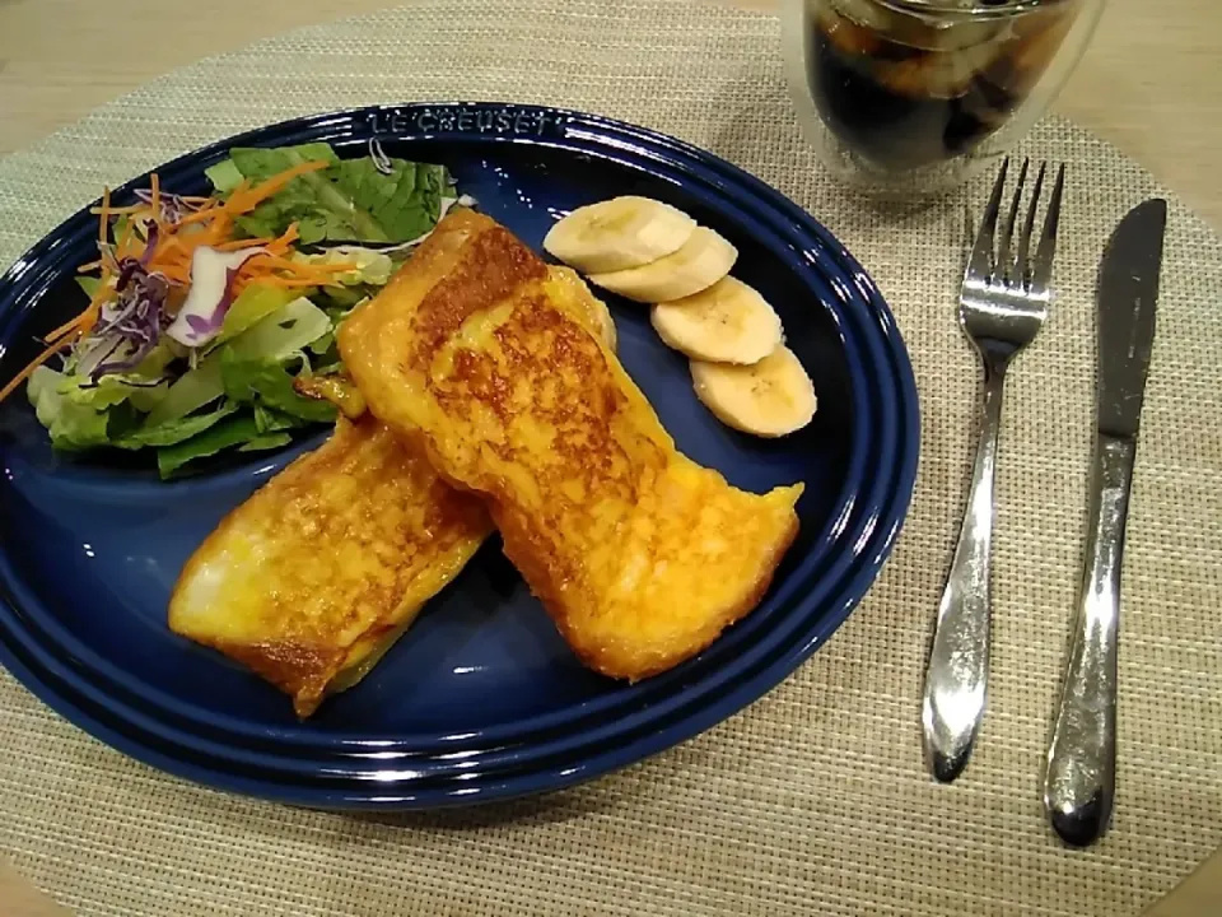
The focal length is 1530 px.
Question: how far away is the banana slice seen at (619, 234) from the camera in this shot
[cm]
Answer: ~45.1 centimetres.

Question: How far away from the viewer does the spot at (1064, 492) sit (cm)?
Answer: ~42.4 centimetres.

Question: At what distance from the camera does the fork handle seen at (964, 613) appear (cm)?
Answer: ~40.1 centimetres.

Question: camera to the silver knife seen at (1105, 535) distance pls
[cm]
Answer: ~41.2 centimetres.

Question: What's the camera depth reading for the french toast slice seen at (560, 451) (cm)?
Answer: ~38.9 centimetres.

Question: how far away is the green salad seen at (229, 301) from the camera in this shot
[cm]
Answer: ~44.6 centimetres.

